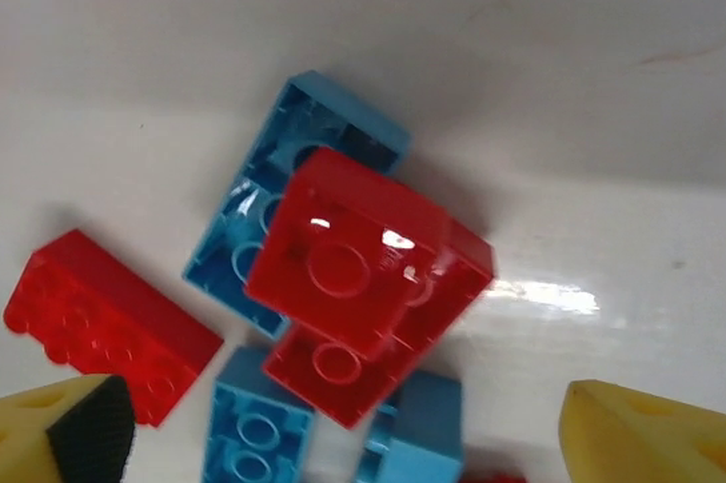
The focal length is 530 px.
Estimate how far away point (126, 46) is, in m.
0.15
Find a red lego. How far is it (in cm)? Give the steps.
Location: (98, 319)
Opposite edges: (26, 266), (187, 388)
Size in the image = √((187 − 26)² + (388 − 266)²) = 202 px
Physical size ≈ 6.2 cm
Depth = focal length × physical size ÷ size in the image = 530 × 6.2 ÷ 202 = 16.3 cm
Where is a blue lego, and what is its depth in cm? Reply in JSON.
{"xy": [258, 436], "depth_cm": 16.1}
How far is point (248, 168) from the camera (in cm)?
12.9
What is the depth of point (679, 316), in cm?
14.0
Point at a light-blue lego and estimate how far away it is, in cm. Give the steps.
Location: (410, 468)
Opposite edges: (366, 446), (459, 475)
Size in the image = √((459 − 366)² + (475 − 446)²) = 97 px
Physical size ≈ 2.6 cm
Depth = focal length × physical size ÷ size in the image = 530 × 2.6 ÷ 97 = 14.2 cm
